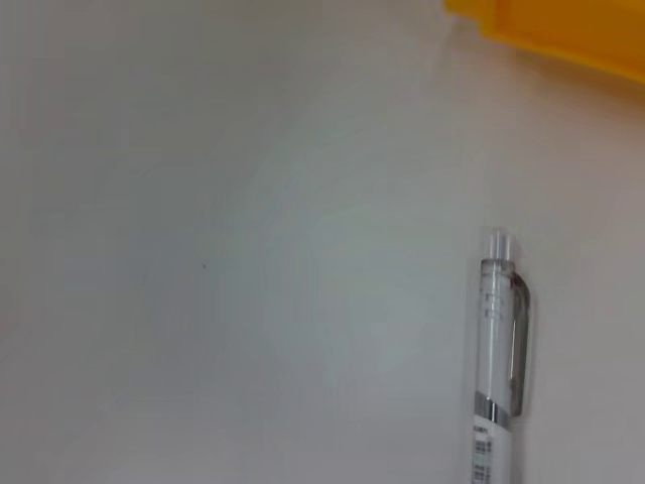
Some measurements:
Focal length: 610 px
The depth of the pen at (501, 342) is 203 millimeters.
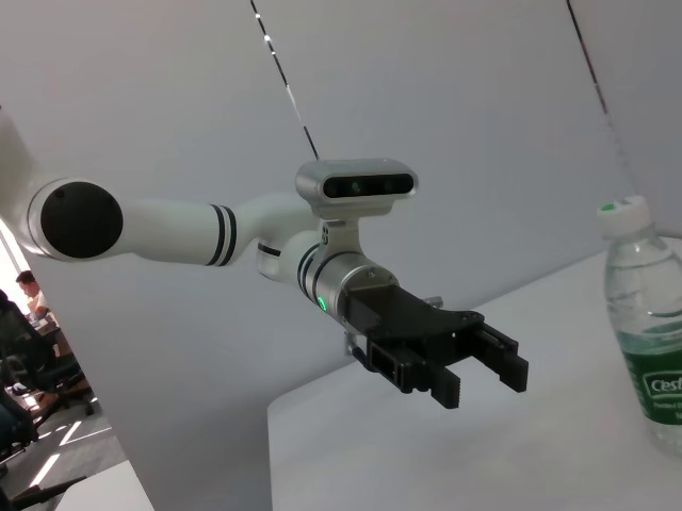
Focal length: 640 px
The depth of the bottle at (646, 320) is 421 millimeters.
